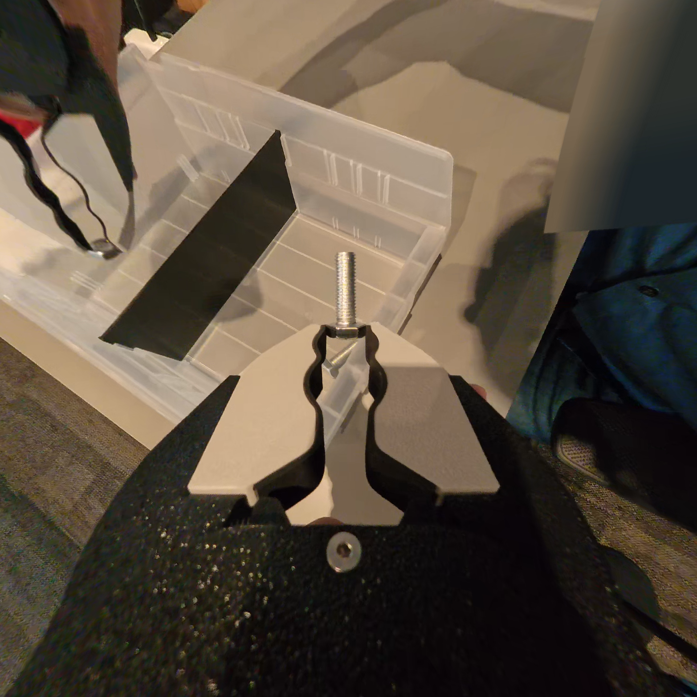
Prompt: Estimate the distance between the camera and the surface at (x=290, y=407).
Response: Approx. 8.2 cm.

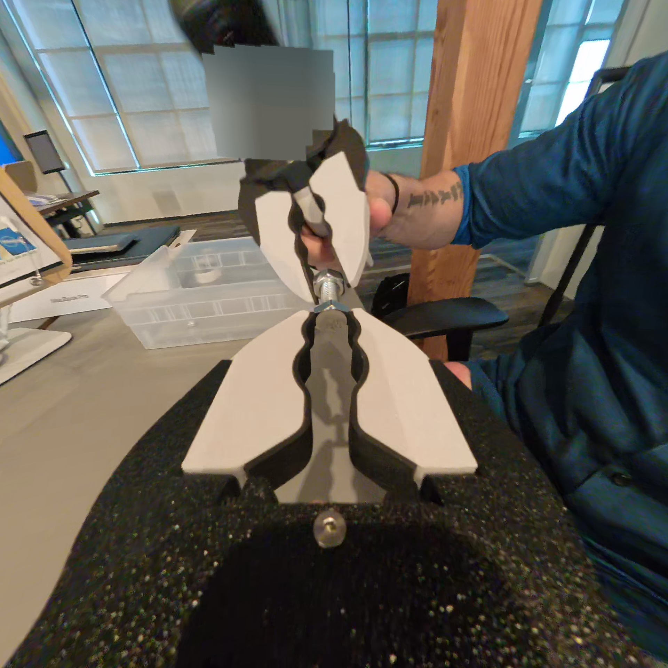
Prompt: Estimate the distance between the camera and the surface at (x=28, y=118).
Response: Approx. 359.9 cm.

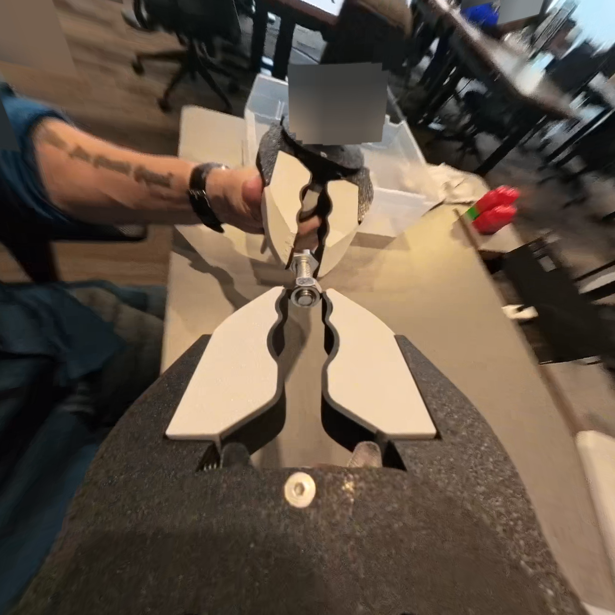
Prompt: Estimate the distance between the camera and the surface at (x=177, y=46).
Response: Approx. 202.1 cm.

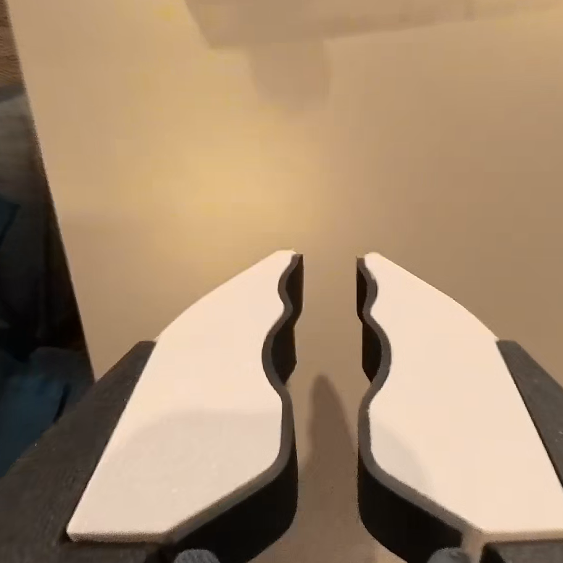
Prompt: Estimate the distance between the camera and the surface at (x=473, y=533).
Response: Approx. 6.0 cm.

